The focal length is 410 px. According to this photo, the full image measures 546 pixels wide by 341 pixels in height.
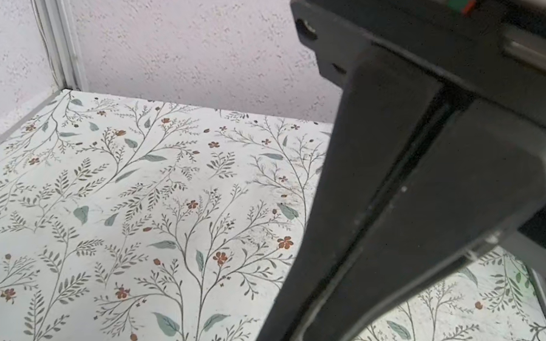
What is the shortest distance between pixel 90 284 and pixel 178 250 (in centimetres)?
9.5

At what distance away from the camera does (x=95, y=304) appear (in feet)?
1.275

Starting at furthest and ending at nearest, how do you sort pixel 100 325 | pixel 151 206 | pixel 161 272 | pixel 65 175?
pixel 65 175
pixel 151 206
pixel 161 272
pixel 100 325

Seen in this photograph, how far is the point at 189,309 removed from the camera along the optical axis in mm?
391

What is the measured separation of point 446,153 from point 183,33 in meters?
0.681

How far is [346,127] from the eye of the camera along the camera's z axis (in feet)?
0.313

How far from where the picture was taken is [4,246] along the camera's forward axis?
436mm

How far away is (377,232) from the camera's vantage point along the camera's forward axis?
90mm

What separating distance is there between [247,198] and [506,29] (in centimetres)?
44.2

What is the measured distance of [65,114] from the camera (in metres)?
0.654

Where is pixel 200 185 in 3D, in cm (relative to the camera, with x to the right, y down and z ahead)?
(-9.9, 1.9, 53.4)

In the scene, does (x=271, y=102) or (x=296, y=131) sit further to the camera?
(x=271, y=102)

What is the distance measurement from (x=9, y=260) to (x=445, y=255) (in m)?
0.473

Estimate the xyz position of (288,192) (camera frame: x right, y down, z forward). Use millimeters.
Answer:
(17, 26, 534)

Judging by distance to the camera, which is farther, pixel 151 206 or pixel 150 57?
pixel 150 57

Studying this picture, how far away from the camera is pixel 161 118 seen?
657 mm

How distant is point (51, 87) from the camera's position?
74.6 centimetres

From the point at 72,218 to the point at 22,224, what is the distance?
57mm

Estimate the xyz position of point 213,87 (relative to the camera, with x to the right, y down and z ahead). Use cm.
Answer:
(-11.5, -14.4, 74.6)

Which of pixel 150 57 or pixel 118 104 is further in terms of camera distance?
pixel 150 57

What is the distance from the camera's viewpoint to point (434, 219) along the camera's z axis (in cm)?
8.5

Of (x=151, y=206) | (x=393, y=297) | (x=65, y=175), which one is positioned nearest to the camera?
(x=393, y=297)

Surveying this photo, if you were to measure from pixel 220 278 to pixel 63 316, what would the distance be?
154 millimetres
